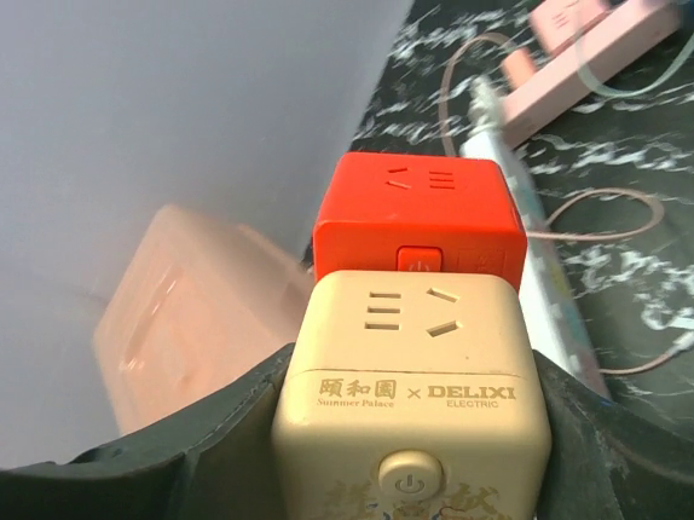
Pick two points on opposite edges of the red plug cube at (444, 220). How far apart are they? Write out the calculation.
Real span ≈ 5.4 cm
Edge pixels: (319, 215), (521, 224)
Span in the image = √((521 - 319)² + (224 - 215)²) = 202 px
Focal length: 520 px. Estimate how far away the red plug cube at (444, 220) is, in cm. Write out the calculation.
Distance = focal length × real span / span in the image = 520 × 5.4 / 202 = 13.9 cm
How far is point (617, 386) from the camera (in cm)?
41.3
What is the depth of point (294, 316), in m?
0.421
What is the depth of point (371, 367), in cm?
10.9
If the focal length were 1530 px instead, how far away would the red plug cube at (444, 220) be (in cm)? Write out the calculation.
Distance = focal length × real span / span in the image = 1530 × 5.4 / 202 = 40.9 cm
